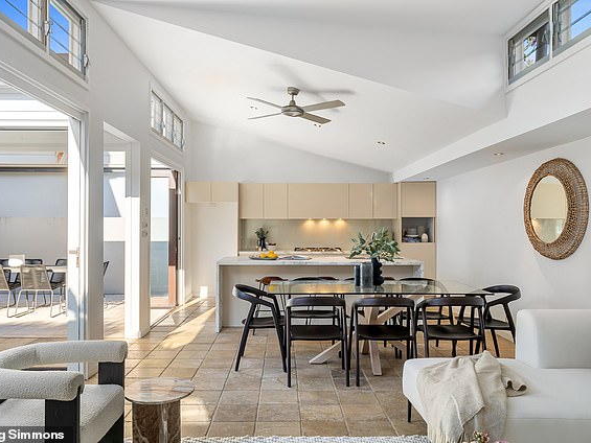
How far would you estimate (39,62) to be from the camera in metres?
3.15

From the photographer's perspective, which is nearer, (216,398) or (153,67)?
(216,398)

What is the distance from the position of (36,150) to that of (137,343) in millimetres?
2545

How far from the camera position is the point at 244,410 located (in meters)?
3.31

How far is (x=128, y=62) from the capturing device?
196 inches

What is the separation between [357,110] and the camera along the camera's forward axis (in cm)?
524

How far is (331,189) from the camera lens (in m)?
8.66

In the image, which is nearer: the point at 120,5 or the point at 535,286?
the point at 120,5

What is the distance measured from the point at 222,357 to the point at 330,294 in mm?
1440

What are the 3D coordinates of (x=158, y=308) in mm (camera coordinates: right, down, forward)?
(-2215, 1411, 7517)

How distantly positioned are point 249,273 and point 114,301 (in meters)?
3.39

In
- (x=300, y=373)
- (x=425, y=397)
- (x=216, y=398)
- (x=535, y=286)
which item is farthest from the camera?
(x=535, y=286)

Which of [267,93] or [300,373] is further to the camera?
[267,93]

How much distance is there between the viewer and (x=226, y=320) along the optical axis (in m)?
6.07

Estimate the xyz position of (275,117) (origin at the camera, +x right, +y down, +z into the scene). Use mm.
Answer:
(-291, -1515, 6804)

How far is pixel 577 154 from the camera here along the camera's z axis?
170 inches

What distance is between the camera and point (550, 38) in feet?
11.9

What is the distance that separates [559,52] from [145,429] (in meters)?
3.78

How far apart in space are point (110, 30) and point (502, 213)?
4792 millimetres

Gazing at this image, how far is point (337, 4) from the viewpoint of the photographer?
12.4ft

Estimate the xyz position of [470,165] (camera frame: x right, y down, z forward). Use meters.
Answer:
(2.25, -0.72, 6.08)

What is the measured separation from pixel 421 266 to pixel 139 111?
3.84 metres

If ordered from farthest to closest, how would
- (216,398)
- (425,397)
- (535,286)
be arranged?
(535,286), (216,398), (425,397)
